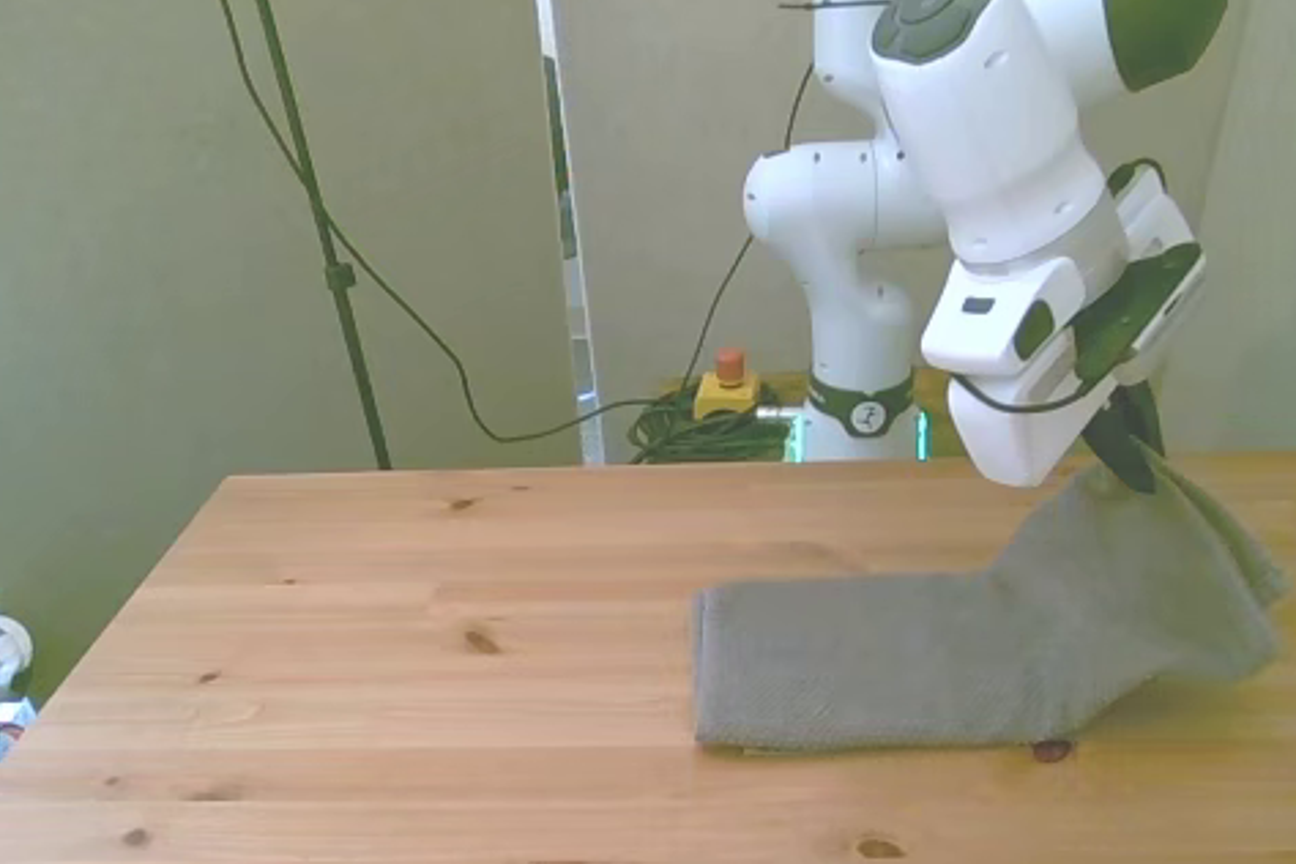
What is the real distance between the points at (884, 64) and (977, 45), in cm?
4.8
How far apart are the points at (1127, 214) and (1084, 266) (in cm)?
8.2
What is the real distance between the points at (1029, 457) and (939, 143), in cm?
18.3
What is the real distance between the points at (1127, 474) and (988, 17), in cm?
31.4
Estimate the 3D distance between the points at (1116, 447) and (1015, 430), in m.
0.12
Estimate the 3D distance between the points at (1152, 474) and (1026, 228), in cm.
21.9
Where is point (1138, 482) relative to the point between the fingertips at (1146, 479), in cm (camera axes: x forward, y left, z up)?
-1.1, 1.0, -0.2
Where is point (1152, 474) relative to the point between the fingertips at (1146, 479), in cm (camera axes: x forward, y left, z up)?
-1.6, 0.3, 0.3
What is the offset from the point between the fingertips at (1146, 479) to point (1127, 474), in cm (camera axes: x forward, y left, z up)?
-1.3, 1.8, 0.3
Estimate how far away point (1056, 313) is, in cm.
58.1
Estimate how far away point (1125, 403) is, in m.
0.67
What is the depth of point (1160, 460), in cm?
70.3
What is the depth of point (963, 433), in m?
0.63
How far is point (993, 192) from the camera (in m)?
0.55
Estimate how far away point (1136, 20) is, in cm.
55.8
